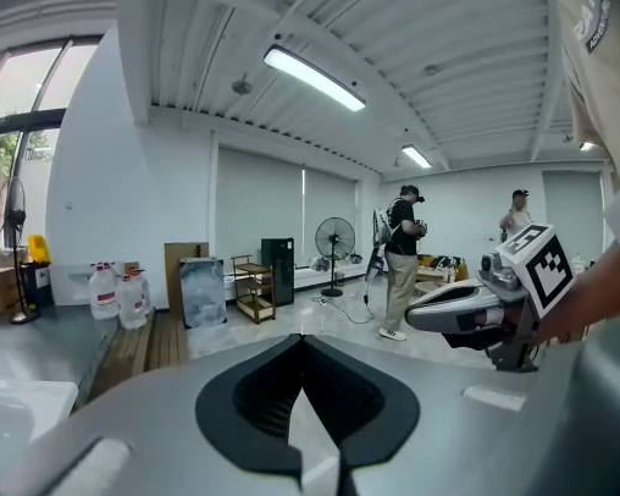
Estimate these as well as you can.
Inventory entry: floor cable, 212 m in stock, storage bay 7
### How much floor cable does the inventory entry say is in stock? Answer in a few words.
212 m

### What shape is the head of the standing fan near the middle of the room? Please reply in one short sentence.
The fan's head is round.

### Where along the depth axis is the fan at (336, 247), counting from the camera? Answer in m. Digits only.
3.35

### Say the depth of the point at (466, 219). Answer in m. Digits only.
3.44

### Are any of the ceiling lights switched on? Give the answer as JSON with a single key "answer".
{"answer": "yes"}

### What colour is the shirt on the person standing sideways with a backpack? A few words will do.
Black

